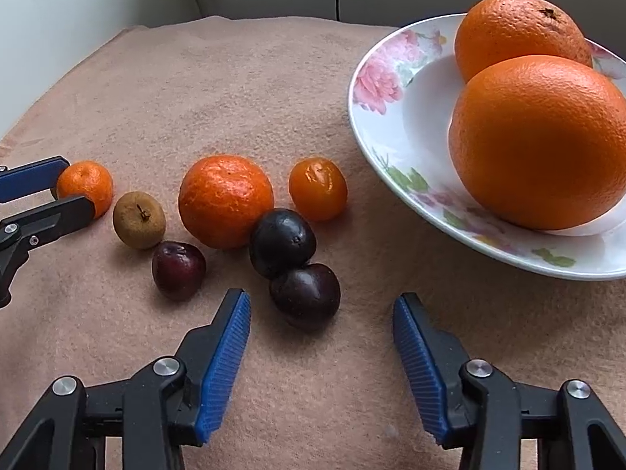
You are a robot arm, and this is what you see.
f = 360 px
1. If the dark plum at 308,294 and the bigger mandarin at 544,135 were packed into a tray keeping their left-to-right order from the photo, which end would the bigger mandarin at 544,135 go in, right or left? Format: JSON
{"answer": "right"}
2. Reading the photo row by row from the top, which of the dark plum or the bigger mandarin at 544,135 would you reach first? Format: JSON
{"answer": "the bigger mandarin"}
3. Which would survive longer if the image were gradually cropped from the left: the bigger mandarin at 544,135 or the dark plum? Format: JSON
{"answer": "the bigger mandarin"}
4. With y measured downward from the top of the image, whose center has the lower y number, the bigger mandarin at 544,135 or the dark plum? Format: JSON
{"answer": "the bigger mandarin"}
